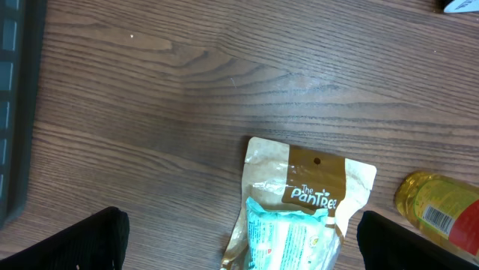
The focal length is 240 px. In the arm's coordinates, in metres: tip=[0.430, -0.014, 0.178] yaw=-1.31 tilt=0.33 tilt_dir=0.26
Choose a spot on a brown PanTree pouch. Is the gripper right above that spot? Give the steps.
Brown PanTree pouch: at (298, 179)
Where the gripper would land: (239, 145)
Gap right in the picture ≈ 0.059 m
Gap up in the picture ≈ -0.028 m
Picture right, in the arm's axes = (cos(yaw), sin(yaw)) = (cos(-1.31), sin(-1.31)) = (0.258, -0.966)
Picture up, in the arm's axes = (-sin(yaw), cos(yaw)) = (0.966, 0.258)
Move = gap right × picture right + gap up × picture up = 0.059 × (0.258, -0.966) + (-0.028) × (0.966, 0.258) = (-0.012, -0.064) m
Target = tip + move = (0.430, -0.014) + (-0.012, -0.064) = (0.418, -0.078) m
Length of the move = √((-0.012)² + (-0.064)²) = 0.065 m
Lined up (within 0.02 m)? 0.065 ≥ 0.02, so no
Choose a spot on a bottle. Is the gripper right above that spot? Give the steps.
Bottle: at (436, 199)
Where the gripper would land: (239, 145)
Gap right in the picture ≈ 0.190 m
Gap up in the picture ≈ -0.043 m
Picture right, in the arm's axes = (cos(yaw), sin(yaw)) = (cos(-1.31), sin(-1.31)) = (0.258, -0.966)
Picture up, in the arm's axes = (-sin(yaw), cos(yaw)) = (0.966, 0.258)
Move = gap right × picture right + gap up × picture up = 0.190 × (0.258, -0.966) + (-0.043) × (0.966, 0.258) = (0.007, -0.195) m
Target = tip + move = (0.430, -0.014) + (0.007, -0.195) = (0.437, -0.209) m
Length of the move = √(0.007² + (-0.195)²) = 0.195 m
Lined up (within 0.02 m)? 0.195 ≥ 0.02, so no
